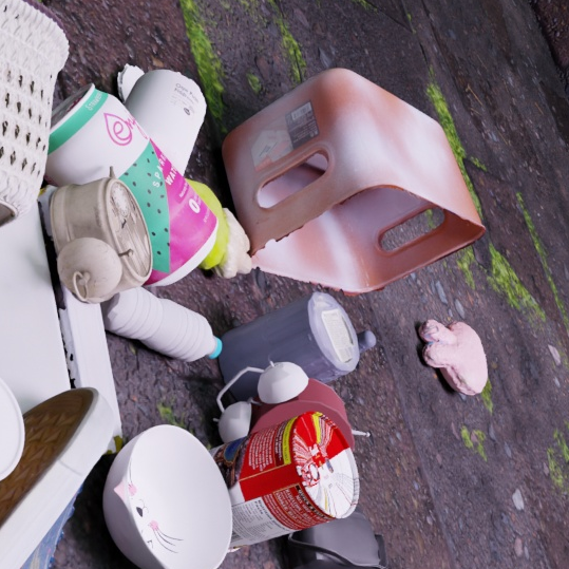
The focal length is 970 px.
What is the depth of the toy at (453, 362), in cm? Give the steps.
Endpoints: (460, 321), (460, 393)
Real size ~ 9.4 cm
Size in pixels = 393 - 321 = 72 px
Depth = focal length * real size / size in pixels = 970 * 9.4 / 72 = 126.6 cm
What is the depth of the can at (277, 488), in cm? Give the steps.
Endpoints: (229, 494), (354, 457)
Real size ~ 10.6 cm
Size in pixels = sqrt((354 - 229)**2 + (494 - 457)**2) = 130 px
Depth = focal length * real size / size in pixels = 970 * 10.6 / 130 = 79.1 cm
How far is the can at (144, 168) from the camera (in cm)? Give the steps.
Endpoints: (54, 109), (199, 264)
Real size ~ 17.8 cm
Size in pixels = sqrt((199 - 54)**2 + (264 - 109)**2) = 212 px
Depth = focal length * real size / size in pixels = 970 * 17.8 / 212 = 81.4 cm
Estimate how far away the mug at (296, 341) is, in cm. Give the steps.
Endpoints: (230, 393), (371, 332)
Real size ~ 14.6 cm
Size in pixels = sqrt((371 - 230)**2 + (393 - 332)**2) = 154 px
Depth = focal length * real size / size in pixels = 970 * 14.6 / 154 = 92.0 cm
